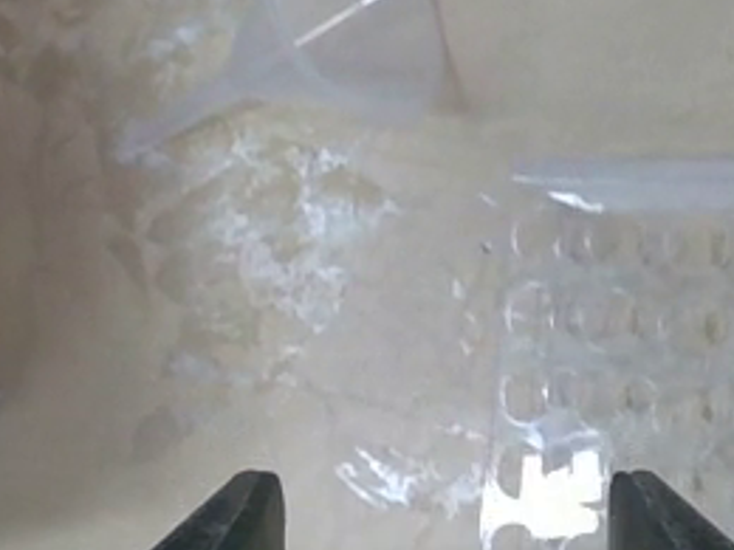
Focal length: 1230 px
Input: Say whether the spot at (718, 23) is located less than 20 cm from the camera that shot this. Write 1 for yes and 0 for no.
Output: 0
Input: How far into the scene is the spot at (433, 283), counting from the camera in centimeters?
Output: 34.2 cm
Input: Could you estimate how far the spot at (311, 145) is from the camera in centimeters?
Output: 36.4 cm
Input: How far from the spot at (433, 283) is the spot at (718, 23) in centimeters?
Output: 10.2 cm
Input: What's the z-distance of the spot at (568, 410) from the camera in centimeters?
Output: 32.0 cm
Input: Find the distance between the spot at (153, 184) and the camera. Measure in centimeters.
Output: 39.0 cm
